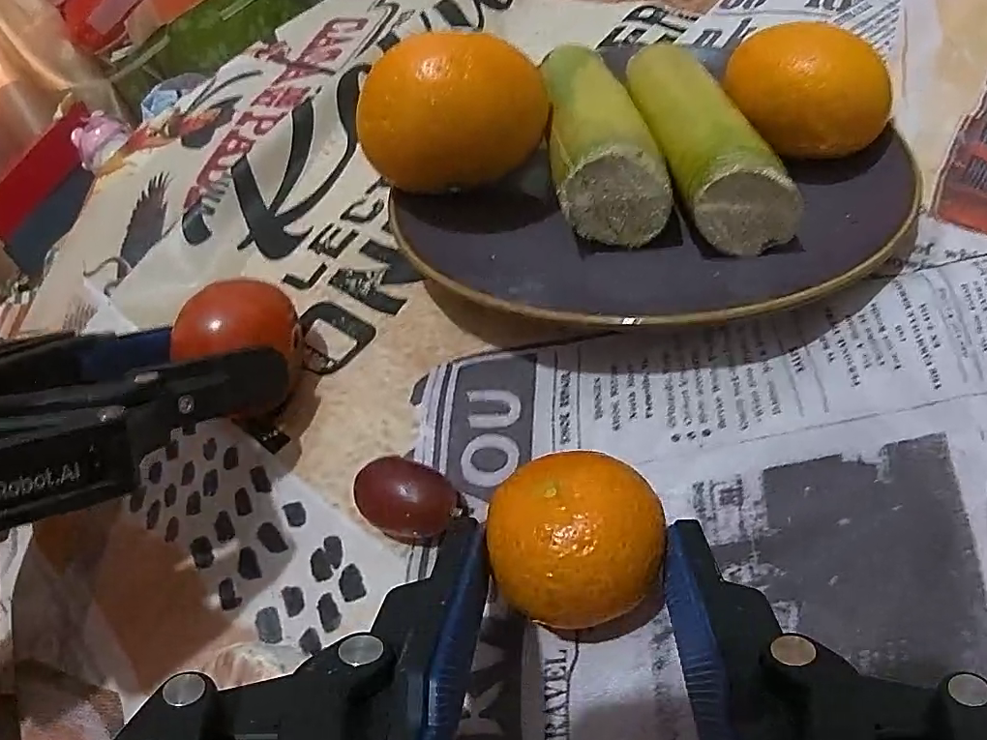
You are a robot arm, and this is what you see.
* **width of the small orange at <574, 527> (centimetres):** 3.5
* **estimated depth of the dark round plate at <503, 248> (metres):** 0.199
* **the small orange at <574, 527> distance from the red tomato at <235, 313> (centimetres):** 13.2
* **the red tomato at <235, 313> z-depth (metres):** 0.168
